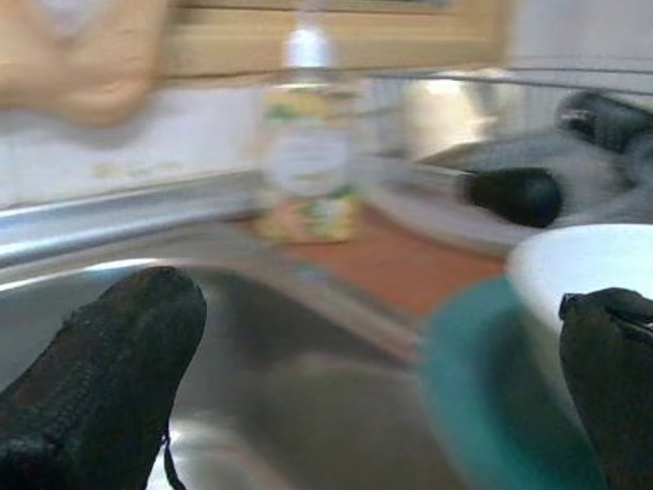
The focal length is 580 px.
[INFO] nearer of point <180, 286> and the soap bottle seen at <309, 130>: point <180, 286>
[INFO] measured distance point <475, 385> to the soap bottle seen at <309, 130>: 27.0cm
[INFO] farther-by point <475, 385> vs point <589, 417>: 10.4cm
